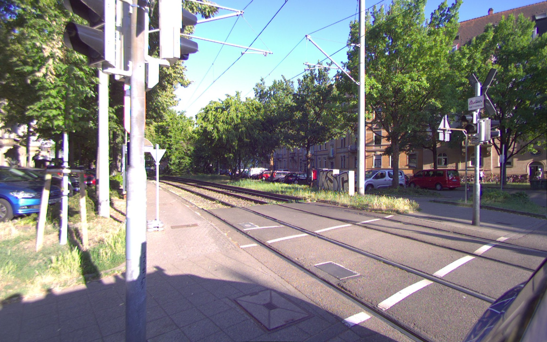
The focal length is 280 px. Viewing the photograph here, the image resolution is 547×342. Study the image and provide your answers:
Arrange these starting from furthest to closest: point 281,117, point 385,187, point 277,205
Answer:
1. point 281,117
2. point 385,187
3. point 277,205

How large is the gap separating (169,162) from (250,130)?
31.2 m

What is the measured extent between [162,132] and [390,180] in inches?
1790

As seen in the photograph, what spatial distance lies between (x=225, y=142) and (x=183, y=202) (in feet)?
62.1

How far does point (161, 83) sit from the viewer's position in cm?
243

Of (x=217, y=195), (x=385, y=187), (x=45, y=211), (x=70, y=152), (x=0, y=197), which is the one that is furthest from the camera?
(x=70, y=152)

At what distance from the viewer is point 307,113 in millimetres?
27411

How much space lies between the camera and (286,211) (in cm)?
986

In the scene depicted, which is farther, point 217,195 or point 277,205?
point 217,195

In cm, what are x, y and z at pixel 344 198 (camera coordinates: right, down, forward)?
(315, 124, 1199)

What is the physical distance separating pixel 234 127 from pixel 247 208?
75.0 ft

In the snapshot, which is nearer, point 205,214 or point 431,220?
point 431,220

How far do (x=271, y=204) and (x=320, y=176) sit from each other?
5537mm

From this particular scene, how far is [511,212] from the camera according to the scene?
1043cm

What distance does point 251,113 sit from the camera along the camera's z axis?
3087 centimetres

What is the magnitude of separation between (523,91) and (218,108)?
2692 centimetres

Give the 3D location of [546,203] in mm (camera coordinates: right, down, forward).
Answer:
(14133, 1748, 14425)

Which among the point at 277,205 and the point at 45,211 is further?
the point at 277,205

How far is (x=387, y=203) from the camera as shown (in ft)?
33.8

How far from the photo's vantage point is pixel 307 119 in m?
30.2

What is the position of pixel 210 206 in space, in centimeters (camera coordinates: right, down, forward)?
(-260, 161, 1229)

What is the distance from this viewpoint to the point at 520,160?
3472 cm

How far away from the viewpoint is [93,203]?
9403 mm
